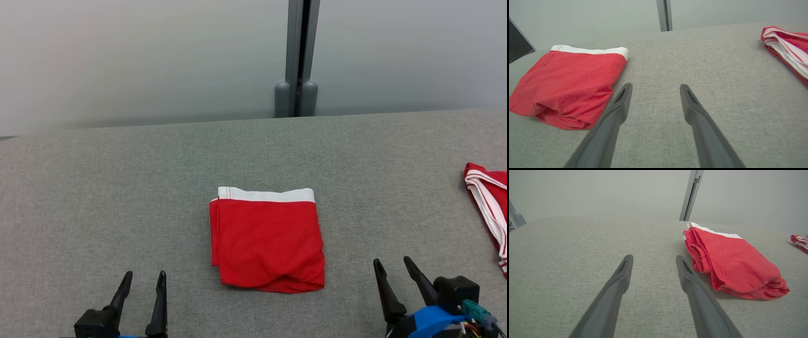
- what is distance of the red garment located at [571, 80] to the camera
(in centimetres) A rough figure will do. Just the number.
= 17
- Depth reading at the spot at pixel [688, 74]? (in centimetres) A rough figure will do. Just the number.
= 19
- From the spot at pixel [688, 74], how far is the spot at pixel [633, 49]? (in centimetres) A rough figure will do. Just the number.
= 16
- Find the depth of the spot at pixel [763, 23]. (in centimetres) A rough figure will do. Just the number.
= 31
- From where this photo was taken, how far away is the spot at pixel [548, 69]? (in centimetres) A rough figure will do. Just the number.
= 19
